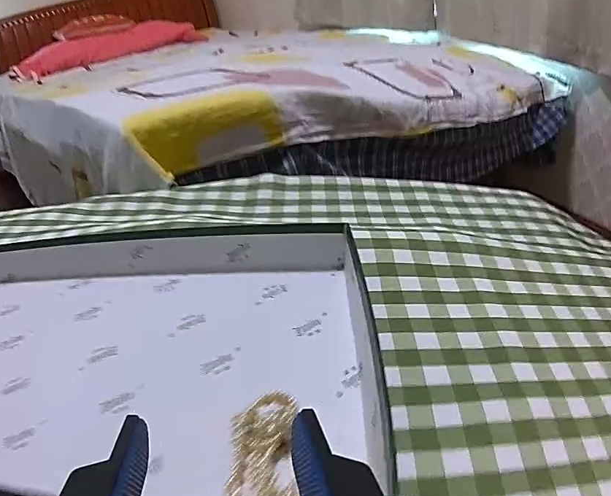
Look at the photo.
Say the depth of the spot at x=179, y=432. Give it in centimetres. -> around 20 cm
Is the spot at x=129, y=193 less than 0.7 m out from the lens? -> yes
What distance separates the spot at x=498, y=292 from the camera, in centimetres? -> around 31 cm
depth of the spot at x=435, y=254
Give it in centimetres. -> around 34 cm
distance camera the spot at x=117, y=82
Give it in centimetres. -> around 83 cm
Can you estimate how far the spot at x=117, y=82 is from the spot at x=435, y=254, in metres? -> around 0.77 m
